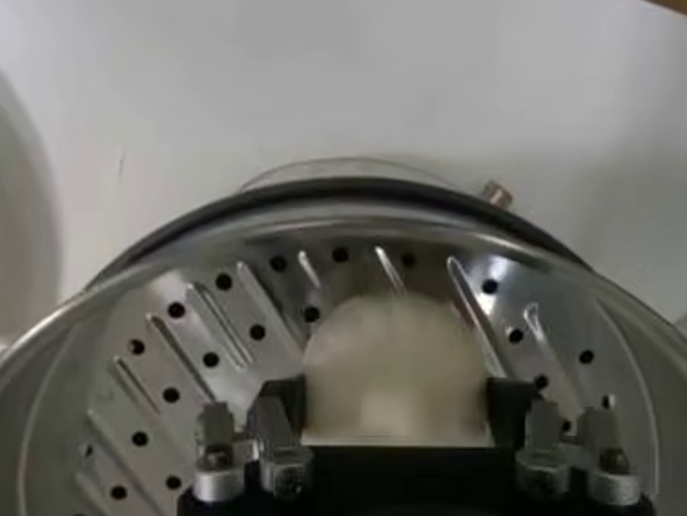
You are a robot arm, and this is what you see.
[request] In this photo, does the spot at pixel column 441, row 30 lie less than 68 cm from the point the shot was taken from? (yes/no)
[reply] Yes
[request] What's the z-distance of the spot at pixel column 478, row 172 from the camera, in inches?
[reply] About 15 in
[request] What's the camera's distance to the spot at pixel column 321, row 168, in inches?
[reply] About 15 in
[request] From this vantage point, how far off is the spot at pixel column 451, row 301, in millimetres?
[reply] About 249 mm
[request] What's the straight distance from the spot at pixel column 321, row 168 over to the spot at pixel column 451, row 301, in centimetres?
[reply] About 15 cm
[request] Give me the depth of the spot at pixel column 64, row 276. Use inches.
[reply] About 15 in
